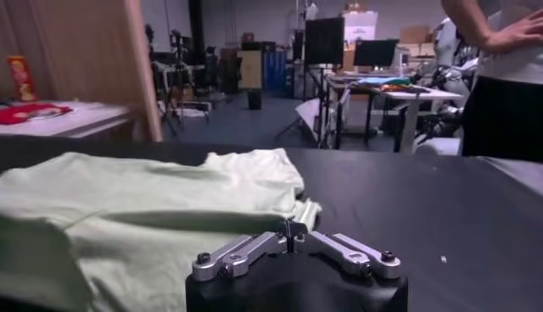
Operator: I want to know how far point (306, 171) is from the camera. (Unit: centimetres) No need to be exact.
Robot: approx. 53 cm
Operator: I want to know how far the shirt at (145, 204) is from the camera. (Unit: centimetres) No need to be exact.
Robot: approx. 40 cm
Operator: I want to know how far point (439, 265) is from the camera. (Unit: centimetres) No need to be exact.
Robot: approx. 30 cm
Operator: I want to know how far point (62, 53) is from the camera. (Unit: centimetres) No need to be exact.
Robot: approx. 144 cm
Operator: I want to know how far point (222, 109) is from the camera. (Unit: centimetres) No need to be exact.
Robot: approx. 534 cm
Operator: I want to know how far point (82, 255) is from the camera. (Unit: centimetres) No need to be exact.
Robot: approx. 30 cm
